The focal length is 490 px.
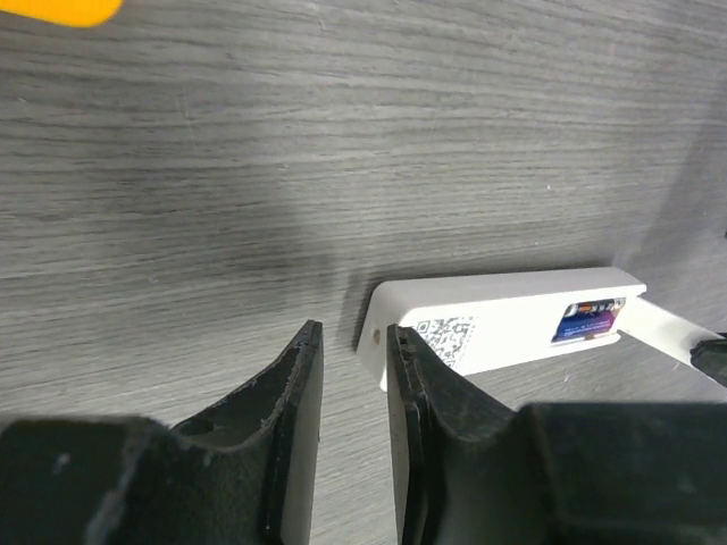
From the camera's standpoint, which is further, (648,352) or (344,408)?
(648,352)

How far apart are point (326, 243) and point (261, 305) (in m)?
0.03

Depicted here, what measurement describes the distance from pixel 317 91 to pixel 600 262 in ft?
0.59

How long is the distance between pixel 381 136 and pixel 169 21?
6.3 centimetres

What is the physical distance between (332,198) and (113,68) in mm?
64

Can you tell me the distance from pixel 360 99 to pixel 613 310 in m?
0.17

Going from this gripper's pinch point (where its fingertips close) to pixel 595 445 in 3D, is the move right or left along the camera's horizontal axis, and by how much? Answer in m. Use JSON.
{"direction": "right", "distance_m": 0.017}

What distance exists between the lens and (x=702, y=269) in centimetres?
31.4

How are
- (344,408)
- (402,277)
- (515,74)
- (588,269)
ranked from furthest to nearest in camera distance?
(588,269)
(344,408)
(402,277)
(515,74)

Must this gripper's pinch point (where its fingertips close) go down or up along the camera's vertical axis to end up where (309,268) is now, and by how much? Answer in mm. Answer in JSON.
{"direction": "up", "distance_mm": 20}

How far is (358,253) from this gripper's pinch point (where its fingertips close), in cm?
2.8

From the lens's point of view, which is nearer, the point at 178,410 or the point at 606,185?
the point at 178,410

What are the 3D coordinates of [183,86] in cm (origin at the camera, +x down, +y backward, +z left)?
(-4.2, -11.1, 4.1)

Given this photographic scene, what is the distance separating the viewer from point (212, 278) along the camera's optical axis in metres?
0.14

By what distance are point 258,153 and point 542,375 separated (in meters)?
0.21

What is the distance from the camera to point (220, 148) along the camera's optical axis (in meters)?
0.12

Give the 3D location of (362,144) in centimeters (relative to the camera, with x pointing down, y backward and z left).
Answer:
(-3.7, -14.2, 0.0)

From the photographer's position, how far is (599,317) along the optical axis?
0.23 meters

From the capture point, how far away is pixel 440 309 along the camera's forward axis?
16.5 centimetres

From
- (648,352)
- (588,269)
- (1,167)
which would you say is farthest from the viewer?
(648,352)

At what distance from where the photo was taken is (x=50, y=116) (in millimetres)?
102

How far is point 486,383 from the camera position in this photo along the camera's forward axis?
0.25 m

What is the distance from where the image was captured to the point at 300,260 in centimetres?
15.1

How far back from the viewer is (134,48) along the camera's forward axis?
0.339 feet

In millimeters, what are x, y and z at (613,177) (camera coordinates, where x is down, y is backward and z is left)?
(-42, -213, -110)

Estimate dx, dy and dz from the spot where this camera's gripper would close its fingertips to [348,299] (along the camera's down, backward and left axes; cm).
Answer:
(-0.9, -2.0, 0.5)

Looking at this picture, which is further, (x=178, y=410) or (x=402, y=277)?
(x=402, y=277)
